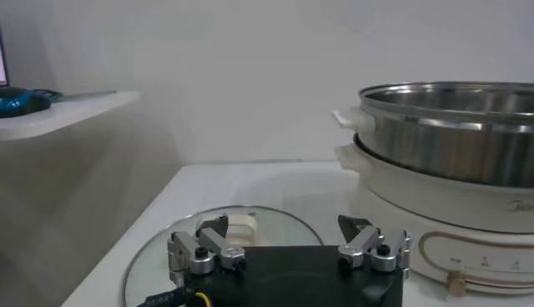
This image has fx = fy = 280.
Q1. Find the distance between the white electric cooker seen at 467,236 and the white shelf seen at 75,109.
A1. 22 inches

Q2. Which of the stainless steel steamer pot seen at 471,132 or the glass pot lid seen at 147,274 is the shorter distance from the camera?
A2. the stainless steel steamer pot

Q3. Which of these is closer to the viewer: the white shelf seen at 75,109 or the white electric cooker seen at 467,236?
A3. the white electric cooker

